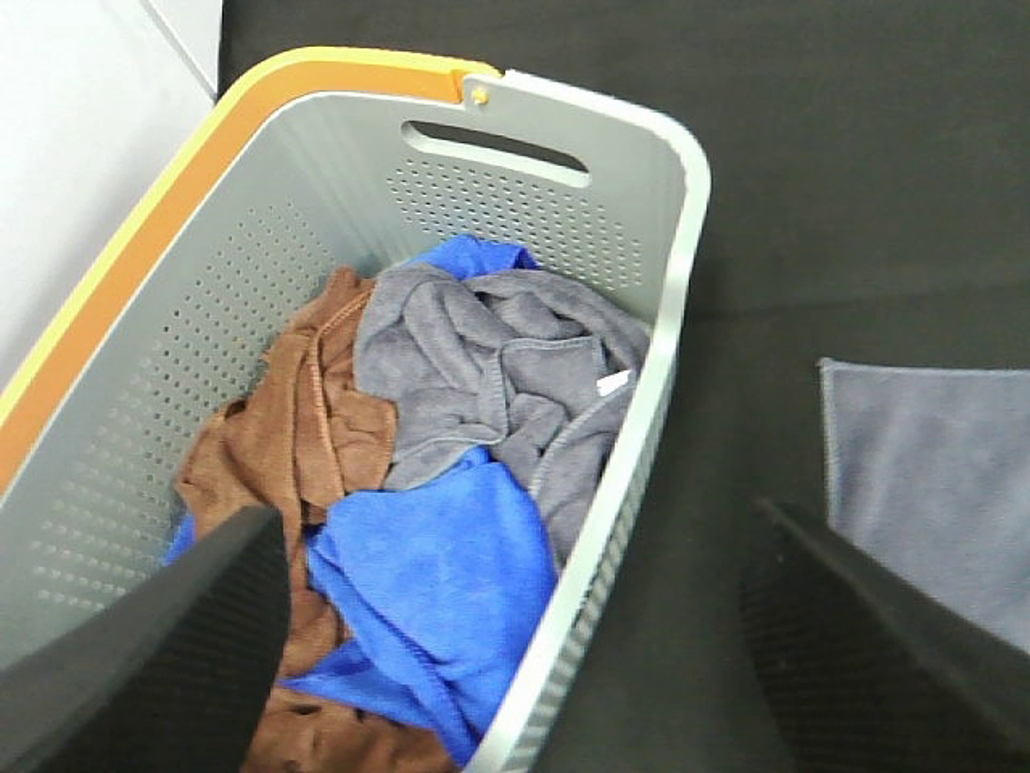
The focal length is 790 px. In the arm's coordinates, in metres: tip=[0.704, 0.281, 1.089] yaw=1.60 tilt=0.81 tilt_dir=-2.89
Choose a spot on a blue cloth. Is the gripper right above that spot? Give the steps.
Blue cloth: at (438, 575)
Where the gripper would land: (643, 672)
Error right in the picture ~ -0.102 m
Error up in the picture ~ 0.044 m
Picture right, in the arm's axes = (cos(yaw), sin(yaw)) = (cos(1.60), sin(1.60)) = (-0.029, 1.000)
Picture up, in the arm's axes = (-sin(yaw), cos(yaw)) = (-1.000, -0.029)
Move = error right * picture right + error up * picture up = -0.102 * (-0.029, 1.000) + 0.044 * (-1.000, -0.029) = (-0.041, -0.103) m
Target = tip + move = (0.704, 0.281) + (-0.041, -0.103) = (0.663, 0.178) m
Distance to move = sqrt((-0.041)**2 + (-0.103)**2) = 0.111 m
Lined up (within 0.02 m)? 0.111 >= 0.02, so no
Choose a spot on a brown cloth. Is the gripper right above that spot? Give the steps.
Brown cloth: at (309, 442)
Where the gripper would land: (643, 672)
Error right in the picture ~ -0.184 m
Error up in the picture ~ 0.122 m
Picture right, in the arm's axes = (cos(yaw), sin(yaw)) = (cos(1.60), sin(1.60)) = (-0.029, 1.000)
Picture up, in the arm's axes = (-sin(yaw), cos(yaw)) = (-1.000, -0.029)
Move = error right * picture right + error up * picture up = -0.184 * (-0.029, 1.000) + 0.122 * (-1.000, -0.029) = (-0.117, -0.188) m
Target = tip + move = (0.704, 0.281) + (-0.117, -0.188) = (0.587, 0.093) m
Distance to move = sqrt((-0.117)**2 + (-0.188)**2) = 0.221 m
Lined up (within 0.02 m)? 0.221 >= 0.02, so no
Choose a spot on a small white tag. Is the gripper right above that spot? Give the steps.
Small white tag: at (605, 385)
Where the gripper would land: (643, 672)
Error right in the picture ~ -0.009 m
Error up in the picture ~ 0.149 m
Picture right, in the arm's axes = (cos(yaw), sin(yaw)) = (cos(1.60), sin(1.60)) = (-0.029, 1.000)
Picture up, in the arm's axes = (-sin(yaw), cos(yaw)) = (-1.000, -0.029)
Move = error right * picture right + error up * picture up = -0.009 * (-0.029, 1.000) + 0.149 * (-1.000, -0.029) = (-0.149, -0.013) m
Target = tip + move = (0.704, 0.281) + (-0.149, -0.013) = (0.555, 0.268) m
Distance to move = sqrt((-0.149)**2 + (-0.013)**2) = 0.150 m
Lined up (within 0.02 m)? 0.150 >= 0.02, so no
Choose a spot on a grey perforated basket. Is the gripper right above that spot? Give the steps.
Grey perforated basket: at (348, 157)
Where the gripper would land: (643, 672)
Error right in the picture ~ -0.155 m
Error up in the picture ~ 0.287 m
Picture right, in the arm's axes = (cos(yaw), sin(yaw)) = (cos(1.60), sin(1.60)) = (-0.029, 1.000)
Picture up, in the arm's axes = (-sin(yaw), cos(yaw)) = (-1.000, -0.029)
Move = error right * picture right + error up * picture up = -0.155 * (-0.029, 1.000) + 0.287 * (-1.000, -0.029) = (-0.283, -0.163) m
Target = tip + move = (0.704, 0.281) + (-0.283, -0.163) = (0.421, 0.118) m
Distance to move = sqrt((-0.283)**2 + (-0.163)**2) = 0.327 m
Lined up (within 0.02 m)? 0.327 >= 0.02, so no
